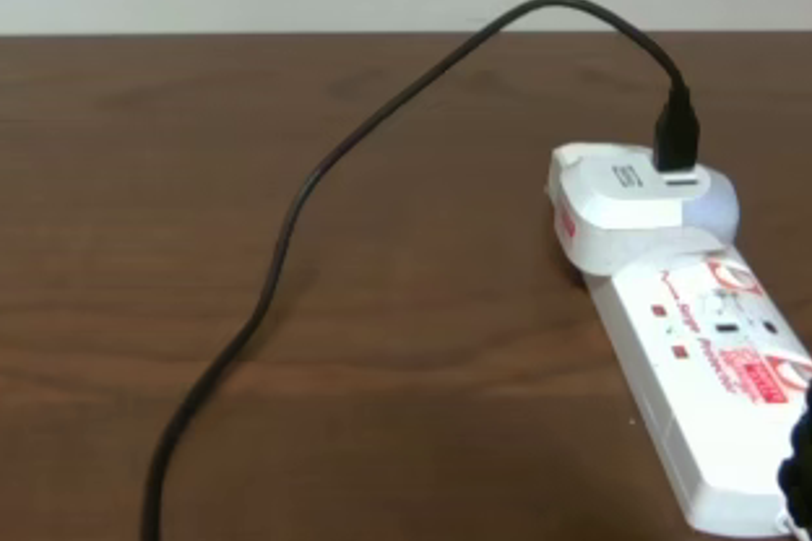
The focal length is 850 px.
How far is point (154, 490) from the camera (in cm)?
28.3
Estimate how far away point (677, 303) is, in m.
0.326
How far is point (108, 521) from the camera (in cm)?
27.3
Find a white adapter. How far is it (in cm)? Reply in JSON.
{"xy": [711, 355], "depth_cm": 30.3}
